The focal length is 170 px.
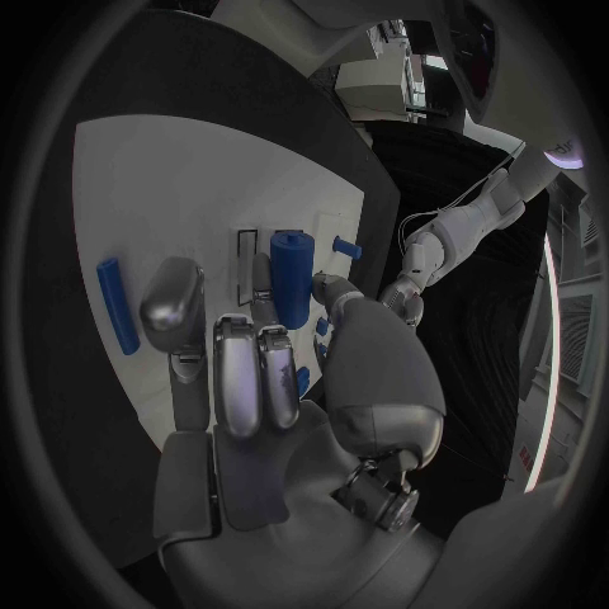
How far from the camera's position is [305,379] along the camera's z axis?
31.4 cm

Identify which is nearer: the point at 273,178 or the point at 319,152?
the point at 273,178

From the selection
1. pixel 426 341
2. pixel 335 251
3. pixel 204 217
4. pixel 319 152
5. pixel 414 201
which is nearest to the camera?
pixel 204 217

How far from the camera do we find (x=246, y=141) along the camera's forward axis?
11.4 centimetres

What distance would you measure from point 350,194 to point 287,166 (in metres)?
0.153

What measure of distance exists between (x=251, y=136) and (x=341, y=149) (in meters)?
0.160

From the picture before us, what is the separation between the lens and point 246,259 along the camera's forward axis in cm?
15.0

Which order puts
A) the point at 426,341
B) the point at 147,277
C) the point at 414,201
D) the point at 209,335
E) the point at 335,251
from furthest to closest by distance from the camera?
the point at 414,201
the point at 426,341
the point at 335,251
the point at 209,335
the point at 147,277

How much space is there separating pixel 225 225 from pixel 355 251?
177 millimetres

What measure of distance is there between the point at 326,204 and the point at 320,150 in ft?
0.198

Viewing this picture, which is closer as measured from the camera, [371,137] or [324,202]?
[324,202]

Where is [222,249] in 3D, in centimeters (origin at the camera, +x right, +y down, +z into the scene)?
(-6.5, -3.6, 13.1)

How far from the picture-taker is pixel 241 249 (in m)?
0.143

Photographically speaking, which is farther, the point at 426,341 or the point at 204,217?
the point at 426,341

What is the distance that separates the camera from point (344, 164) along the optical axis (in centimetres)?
22.9

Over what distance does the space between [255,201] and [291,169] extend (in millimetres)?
52

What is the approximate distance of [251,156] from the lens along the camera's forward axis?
0.400ft

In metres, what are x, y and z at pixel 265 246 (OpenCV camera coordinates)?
(-0.033, -0.043, 0.154)

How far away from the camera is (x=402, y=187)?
1.103 m

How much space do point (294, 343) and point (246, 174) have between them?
19.7 centimetres

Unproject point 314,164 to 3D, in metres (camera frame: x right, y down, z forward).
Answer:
(0.016, -0.134, 0.179)

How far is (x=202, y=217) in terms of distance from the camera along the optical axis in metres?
0.109

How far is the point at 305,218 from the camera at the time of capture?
0.196 metres
